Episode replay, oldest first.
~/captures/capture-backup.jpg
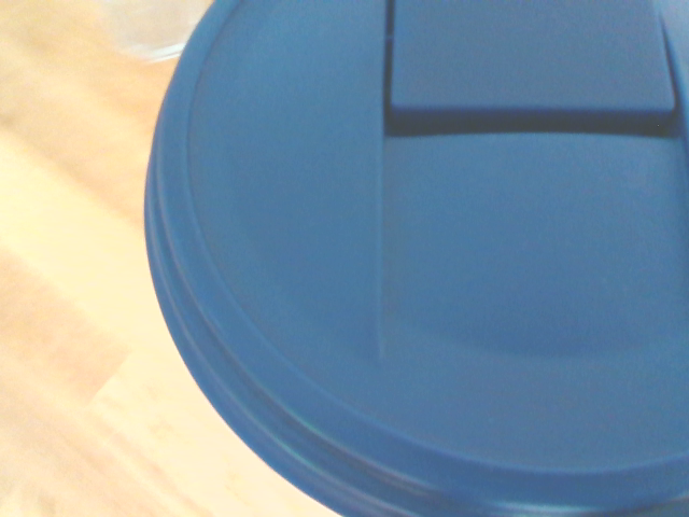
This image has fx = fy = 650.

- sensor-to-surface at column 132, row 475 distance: 38 cm
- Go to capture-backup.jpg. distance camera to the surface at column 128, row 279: 40 cm
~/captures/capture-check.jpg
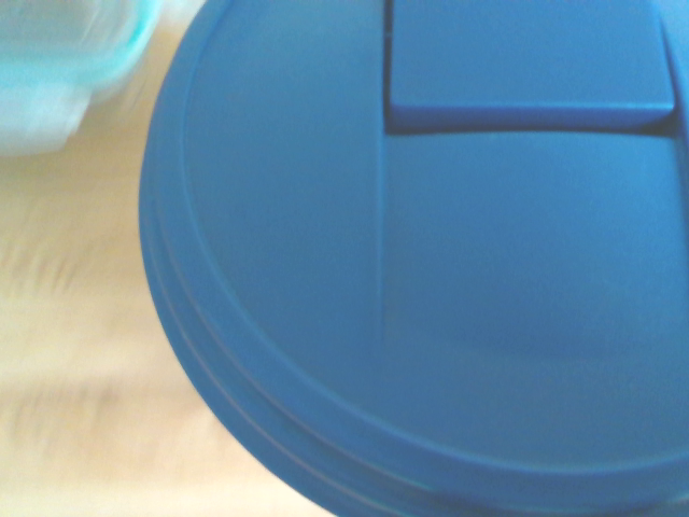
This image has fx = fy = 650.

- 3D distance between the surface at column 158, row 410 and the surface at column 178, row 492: 4 cm
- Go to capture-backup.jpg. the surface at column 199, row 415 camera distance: 39 cm
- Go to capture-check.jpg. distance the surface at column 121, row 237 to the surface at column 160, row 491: 14 cm
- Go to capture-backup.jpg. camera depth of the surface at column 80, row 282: 40 cm
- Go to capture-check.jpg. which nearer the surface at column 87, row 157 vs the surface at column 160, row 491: the surface at column 160, row 491
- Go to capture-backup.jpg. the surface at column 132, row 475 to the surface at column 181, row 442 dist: 3 cm
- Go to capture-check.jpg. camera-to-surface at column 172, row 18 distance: 42 cm
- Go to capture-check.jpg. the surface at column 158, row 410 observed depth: 35 cm
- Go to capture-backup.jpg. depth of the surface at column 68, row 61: 42 cm
